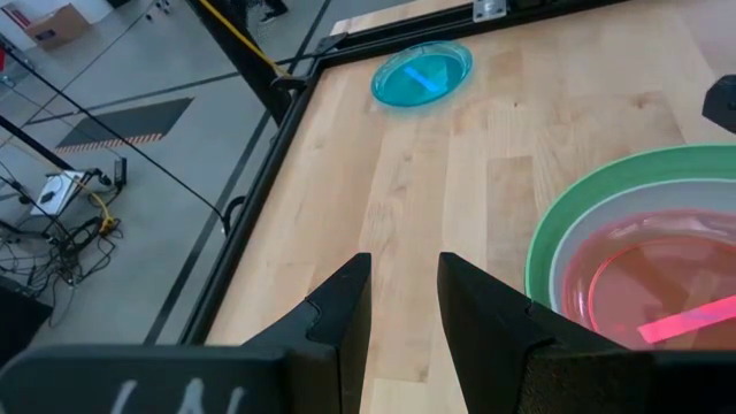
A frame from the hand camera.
am i left of the green plate at (691, 161)
Yes or no? -> Yes
How far ahead of the fingertips is the green plate at (691, 161), measured along the gripper's pointing direction, in mm? -> Approximately 209 millimetres
